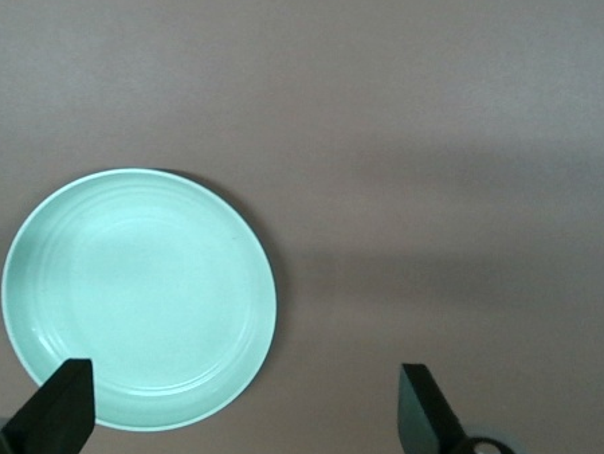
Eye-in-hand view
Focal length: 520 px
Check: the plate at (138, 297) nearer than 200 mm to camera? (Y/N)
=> N
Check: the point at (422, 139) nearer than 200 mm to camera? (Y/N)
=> N
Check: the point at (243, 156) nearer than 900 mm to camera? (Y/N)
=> Y
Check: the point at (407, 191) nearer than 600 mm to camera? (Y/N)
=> Y
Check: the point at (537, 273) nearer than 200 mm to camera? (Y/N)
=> N
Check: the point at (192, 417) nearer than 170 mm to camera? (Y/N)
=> N
